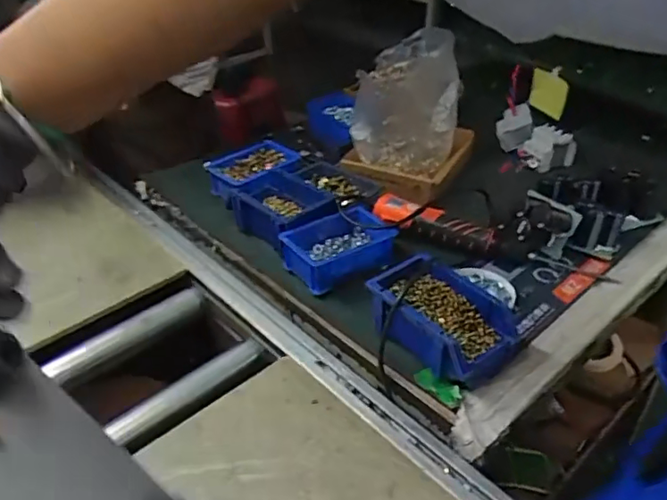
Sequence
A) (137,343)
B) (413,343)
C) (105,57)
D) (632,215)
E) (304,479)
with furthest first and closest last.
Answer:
1. (632,215)
2. (137,343)
3. (413,343)
4. (304,479)
5. (105,57)

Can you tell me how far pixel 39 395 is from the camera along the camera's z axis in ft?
0.89

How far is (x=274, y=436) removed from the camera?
622 mm

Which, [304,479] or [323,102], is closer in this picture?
[304,479]

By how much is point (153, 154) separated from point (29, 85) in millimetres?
895

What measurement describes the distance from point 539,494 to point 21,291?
3.057 ft

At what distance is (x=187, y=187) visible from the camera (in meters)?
1.02

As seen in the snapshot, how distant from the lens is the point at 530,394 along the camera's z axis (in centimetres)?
62.4

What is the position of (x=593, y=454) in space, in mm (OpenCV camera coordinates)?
(468, 369, 1024)

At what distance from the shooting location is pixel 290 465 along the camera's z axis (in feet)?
1.95

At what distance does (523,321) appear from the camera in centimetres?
72.4

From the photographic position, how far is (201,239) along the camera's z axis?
91.6 cm

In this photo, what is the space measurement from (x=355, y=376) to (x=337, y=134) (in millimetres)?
575

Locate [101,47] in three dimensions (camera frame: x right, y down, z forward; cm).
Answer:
(-10.1, -8.8, 24.9)

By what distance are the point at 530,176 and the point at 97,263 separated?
74.0cm

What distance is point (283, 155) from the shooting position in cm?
105.0

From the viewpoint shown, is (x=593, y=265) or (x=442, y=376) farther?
(x=593, y=265)

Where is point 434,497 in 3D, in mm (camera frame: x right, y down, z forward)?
(99, 243, 558)

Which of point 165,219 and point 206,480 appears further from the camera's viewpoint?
point 165,219

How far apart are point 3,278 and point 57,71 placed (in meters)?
0.10

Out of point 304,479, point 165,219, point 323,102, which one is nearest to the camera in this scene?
point 304,479

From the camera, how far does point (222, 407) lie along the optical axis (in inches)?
25.64

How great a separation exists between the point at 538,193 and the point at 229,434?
22.07 inches
